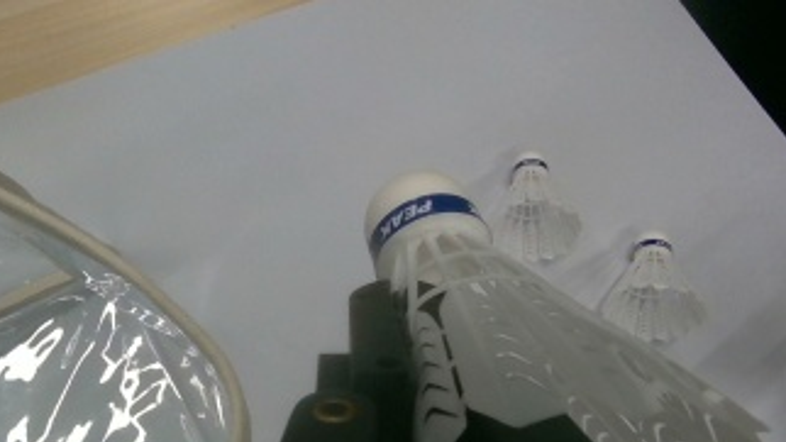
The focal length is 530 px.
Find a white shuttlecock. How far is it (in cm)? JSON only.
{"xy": [652, 306], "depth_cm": 39.8}
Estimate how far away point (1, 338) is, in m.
0.31
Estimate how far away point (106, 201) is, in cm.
34.3
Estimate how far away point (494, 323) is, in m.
0.09
